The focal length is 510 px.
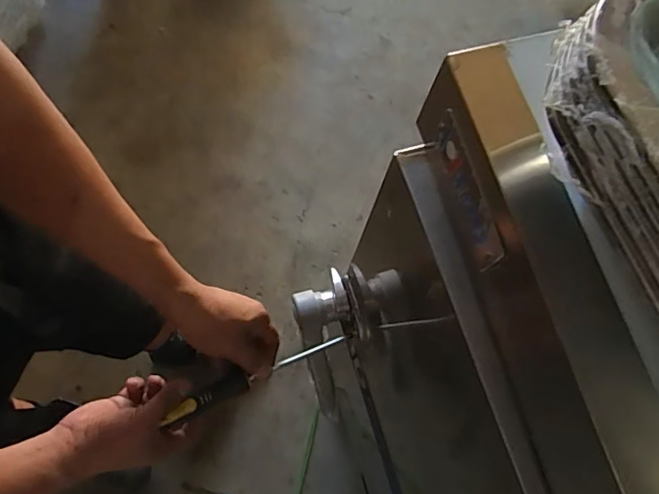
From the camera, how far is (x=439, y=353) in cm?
147.8

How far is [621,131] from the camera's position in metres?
0.163

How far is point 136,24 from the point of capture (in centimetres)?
158.0

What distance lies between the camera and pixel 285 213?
4.665ft

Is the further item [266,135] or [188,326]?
[266,135]

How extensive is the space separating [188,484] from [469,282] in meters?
1.157

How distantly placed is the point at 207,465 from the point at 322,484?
0.286 meters

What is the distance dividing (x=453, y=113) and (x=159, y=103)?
4.666 feet

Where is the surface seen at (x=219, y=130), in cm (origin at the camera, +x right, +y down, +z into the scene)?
(-33.0, -34.8, 150.0)

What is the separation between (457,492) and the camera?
4.134ft

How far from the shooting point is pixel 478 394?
1390 mm

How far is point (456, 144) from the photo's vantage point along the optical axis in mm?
265

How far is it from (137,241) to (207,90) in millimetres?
1231

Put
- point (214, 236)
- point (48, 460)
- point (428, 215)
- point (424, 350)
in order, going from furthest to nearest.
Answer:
point (424, 350), point (214, 236), point (48, 460), point (428, 215)

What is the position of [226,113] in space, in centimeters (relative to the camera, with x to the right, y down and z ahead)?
(-31.4, -40.4, 151.7)

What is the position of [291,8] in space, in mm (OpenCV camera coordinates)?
(-126, -761, 1633)

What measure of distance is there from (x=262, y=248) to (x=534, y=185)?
1.143 m

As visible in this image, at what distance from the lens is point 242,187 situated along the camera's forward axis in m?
1.433

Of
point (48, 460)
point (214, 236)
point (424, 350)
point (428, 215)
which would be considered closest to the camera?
point (428, 215)

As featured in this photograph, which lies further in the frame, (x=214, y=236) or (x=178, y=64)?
(x=178, y=64)

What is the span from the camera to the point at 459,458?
132.0 centimetres

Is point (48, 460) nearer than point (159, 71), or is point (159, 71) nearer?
point (48, 460)

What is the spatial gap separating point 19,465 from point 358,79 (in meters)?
1.453
